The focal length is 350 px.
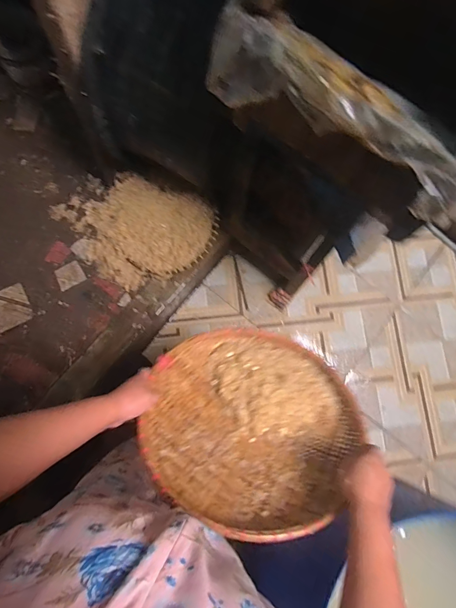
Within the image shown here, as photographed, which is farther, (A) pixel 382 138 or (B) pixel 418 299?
(B) pixel 418 299

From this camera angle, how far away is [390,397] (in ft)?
4.054

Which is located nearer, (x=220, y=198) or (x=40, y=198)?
(x=220, y=198)

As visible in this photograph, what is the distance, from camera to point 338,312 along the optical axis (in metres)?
1.296

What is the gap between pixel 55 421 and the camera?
0.412 m

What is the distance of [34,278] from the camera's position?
3.808ft

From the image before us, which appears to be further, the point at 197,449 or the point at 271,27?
the point at 197,449

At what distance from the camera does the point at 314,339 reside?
1275mm

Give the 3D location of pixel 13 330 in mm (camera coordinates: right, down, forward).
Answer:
(-688, 85, 1113)

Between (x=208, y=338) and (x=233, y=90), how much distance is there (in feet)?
1.378

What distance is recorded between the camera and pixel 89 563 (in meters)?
0.242

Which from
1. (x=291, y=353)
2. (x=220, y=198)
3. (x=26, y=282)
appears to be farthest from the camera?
(x=26, y=282)

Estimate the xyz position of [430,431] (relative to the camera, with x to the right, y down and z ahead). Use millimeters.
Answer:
(714, 448, 1220)

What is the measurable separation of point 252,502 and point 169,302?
741 mm

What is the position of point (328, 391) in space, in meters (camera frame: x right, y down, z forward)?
(0.182, 0.160, 0.630)

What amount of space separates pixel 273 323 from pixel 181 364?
675 mm

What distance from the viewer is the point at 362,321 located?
129.5 cm

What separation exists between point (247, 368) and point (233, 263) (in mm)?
724

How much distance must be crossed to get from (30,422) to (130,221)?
0.864 meters

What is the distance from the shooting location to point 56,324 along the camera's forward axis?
112.1 cm

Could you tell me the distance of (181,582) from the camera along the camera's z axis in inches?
10.54

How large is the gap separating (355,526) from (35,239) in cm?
122.2

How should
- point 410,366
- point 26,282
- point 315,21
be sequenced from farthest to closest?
1. point 410,366
2. point 26,282
3. point 315,21
